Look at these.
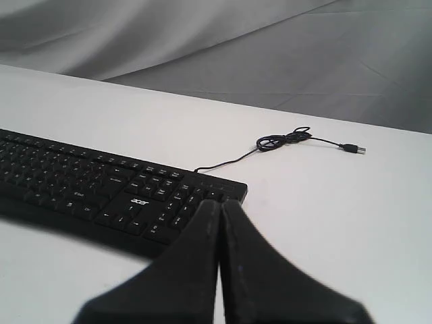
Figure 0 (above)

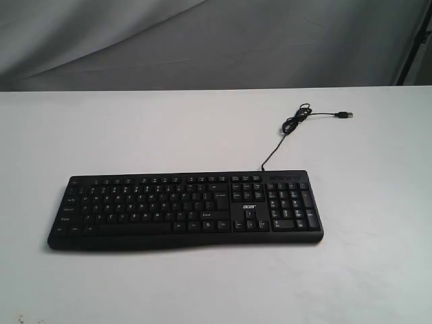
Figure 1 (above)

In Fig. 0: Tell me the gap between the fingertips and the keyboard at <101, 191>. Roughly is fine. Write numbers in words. thirty-two centimetres
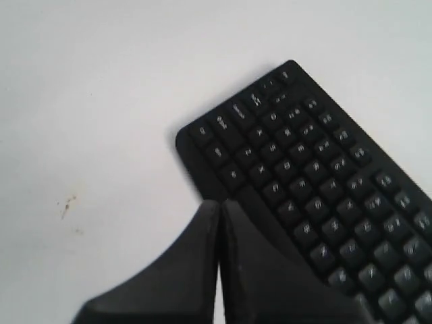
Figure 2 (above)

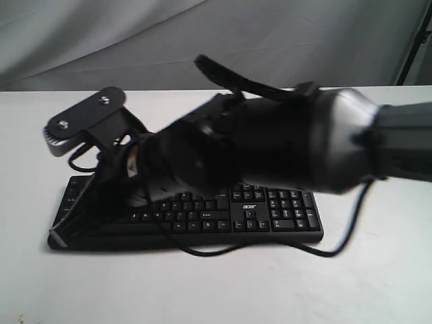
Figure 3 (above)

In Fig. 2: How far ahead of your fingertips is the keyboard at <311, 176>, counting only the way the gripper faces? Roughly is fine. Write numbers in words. fourteen centimetres
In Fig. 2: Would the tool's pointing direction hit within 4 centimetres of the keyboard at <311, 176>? nope
